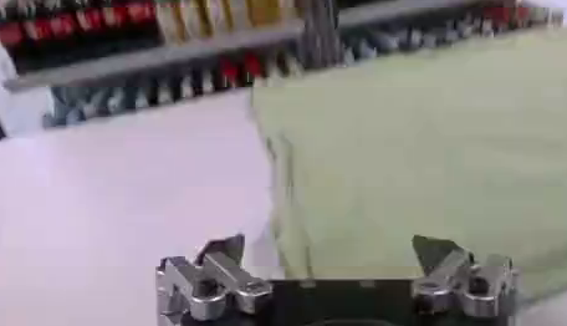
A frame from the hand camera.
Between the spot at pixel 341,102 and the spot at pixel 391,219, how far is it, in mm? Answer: 235mm
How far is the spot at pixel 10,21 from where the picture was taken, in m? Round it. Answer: 1.15m
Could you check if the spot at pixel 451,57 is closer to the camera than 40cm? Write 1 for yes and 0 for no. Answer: 0
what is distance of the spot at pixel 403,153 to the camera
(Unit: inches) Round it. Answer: 16in
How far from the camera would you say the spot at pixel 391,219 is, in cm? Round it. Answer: 32cm
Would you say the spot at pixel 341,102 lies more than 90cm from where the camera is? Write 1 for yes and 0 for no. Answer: 0
